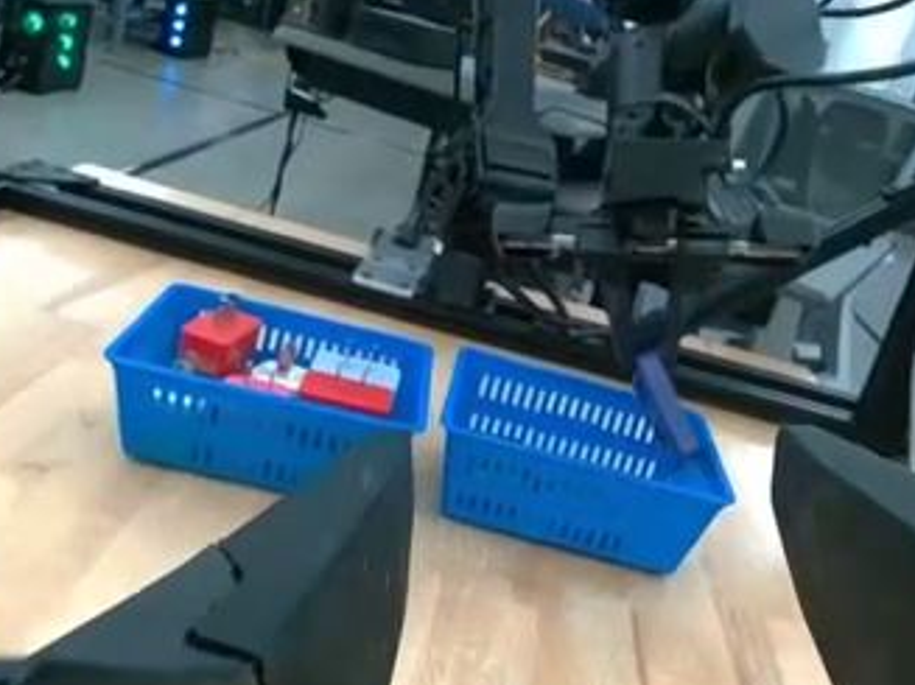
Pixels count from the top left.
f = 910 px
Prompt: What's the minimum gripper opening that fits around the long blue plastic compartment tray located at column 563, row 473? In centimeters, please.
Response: about 13.9 cm

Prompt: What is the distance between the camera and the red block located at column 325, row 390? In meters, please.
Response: about 0.439 m

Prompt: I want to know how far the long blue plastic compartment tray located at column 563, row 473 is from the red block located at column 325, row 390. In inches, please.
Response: about 4.8 in

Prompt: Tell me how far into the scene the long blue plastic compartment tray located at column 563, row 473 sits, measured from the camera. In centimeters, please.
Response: about 43.0 cm

